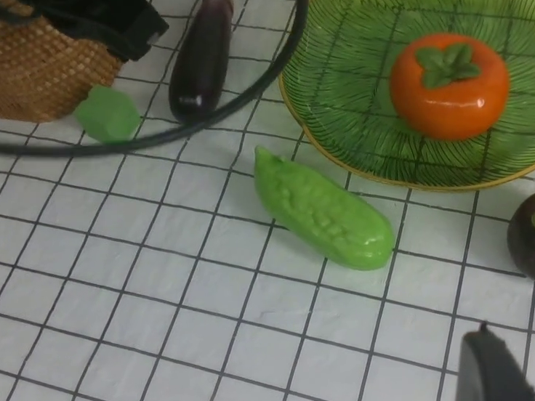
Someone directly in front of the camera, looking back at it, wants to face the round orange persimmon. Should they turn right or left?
Left
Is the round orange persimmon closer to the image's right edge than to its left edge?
Yes
